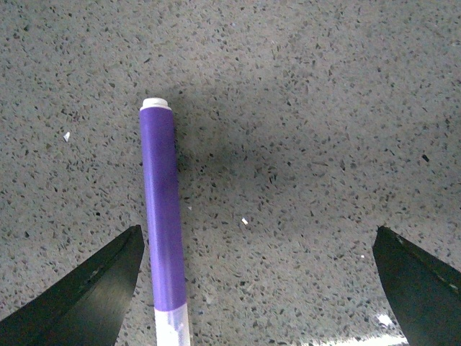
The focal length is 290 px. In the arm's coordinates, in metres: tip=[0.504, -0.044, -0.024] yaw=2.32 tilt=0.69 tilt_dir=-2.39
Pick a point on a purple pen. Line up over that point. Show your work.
Purple pen: at (155, 114)
Going straight down, the gripper lands at: (246, 234)
Offset right in the picture ~ -0.044 m
Offset up in the picture ~ 0.054 m
Picture right, in the arm's axes = (cos(yaw), sin(yaw)) = (cos(2.32), sin(2.32)) = (-0.681, 0.732)
Picture up, in the arm's axes = (-sin(yaw), cos(yaw)) = (-0.732, -0.681)
Move = offset right * picture right + offset up * picture up = -0.044 * (-0.681, 0.732) + 0.054 * (-0.732, -0.681) = (-0.010, -0.069) m
Target = tip + move = (0.504, -0.044) + (-0.010, -0.069) = (0.494, -0.113) m
Distance to move = sqrt((-0.010)**2 + (-0.069)**2) = 0.070 m
Lined up already (within 0.02 m)? 0.070 >= 0.02, so no
